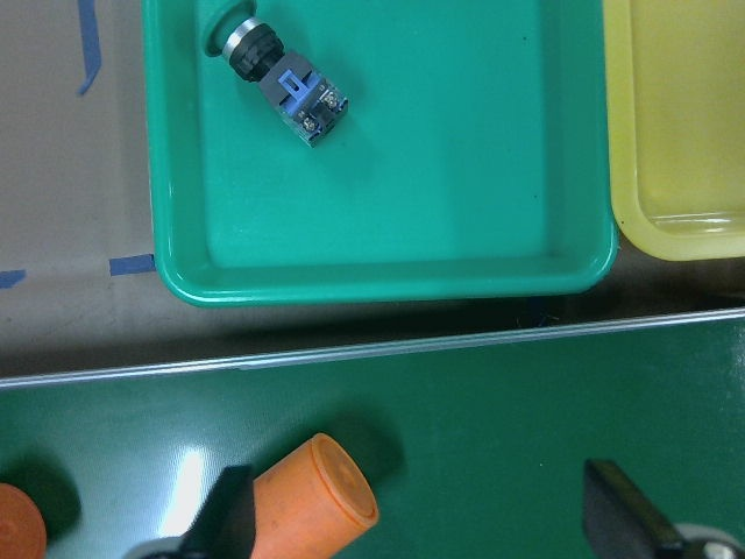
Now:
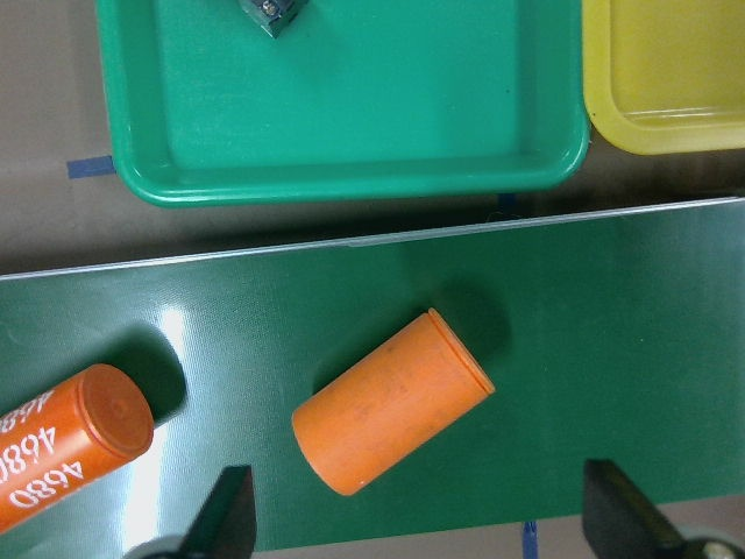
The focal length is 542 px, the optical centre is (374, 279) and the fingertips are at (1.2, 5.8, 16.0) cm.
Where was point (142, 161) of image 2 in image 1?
[182, 263]
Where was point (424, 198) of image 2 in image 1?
[453, 299]
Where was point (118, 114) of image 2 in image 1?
[162, 218]
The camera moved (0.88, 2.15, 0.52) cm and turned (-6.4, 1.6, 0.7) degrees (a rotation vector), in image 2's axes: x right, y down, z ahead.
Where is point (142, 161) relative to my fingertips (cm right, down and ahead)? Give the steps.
In image 1: (182, 263)
Lens distortion: small
Without the rotation = (182, 263) rotated by (6.4, -1.6, -0.7) degrees = (162, 204)
Disparity in y = 204 − 161 = 43 px
Pixels from centre = 204 − 279 = -75 px
Depth = (focal length × move down − pixels from centre × move ahead) ÷ disparity = (542 × 2.15 − (-75) × 0.52) ÷ 43 = (1165.3 − (-39)) ÷ 43 = 1204.3 ÷ 43 = 28.0 cm
Right of the camera = (x − centre x) × depth ÷ focal length = (142 − 374) × 28.0 ÷ 542 = -12.0 cm
Down from the camera = (y − centre y) × depth ÷ focal length = (161 − 279) × 28.0 ÷ 542 = -6.1 cm
From the fingertips = (right, down, depth) − fingertips = (-12.0, -6.1, 28.0) − (1.2, 5.8, 16.0) = (-13.2, -11.9, 12.0) cm
Between the fingers? no
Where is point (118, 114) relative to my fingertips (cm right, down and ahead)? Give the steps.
In image 1: (162, 218)
Lens distortion: small
Without the rotation = (162, 218) rotated by (6.4, -1.6, -0.7) degrees = (139, 157)
Disparity in y = 157 − 114 = 43 px
Pixels from centre = 157 − 279 = -122 px
Depth = (focal length × move down − pixels from centre × move ahead) ÷ disparity = (542 × 2.15 − (-122) × 0.52) ÷ 43 = (1165.3 − (-63.44)) ÷ 43 = 1228.74 ÷ 43 = 28.6 cm
Right of the camera = (x − centre x) × depth ÷ focal length = (118 − 374) × 28.6 ÷ 542 = -13.5 cm
Down from the camera = (y − centre y) × depth ÷ focal length = (114 − 279) × 28.6 ÷ 542 = -8.7 cm
From the fingertips = (right, down, depth) − fingertips = (-13.5, -8.7, 28.6) − (1.2, 5.8, 16.0) = (-14.7, -14.5, 12.6) cm
Between the fingers? no
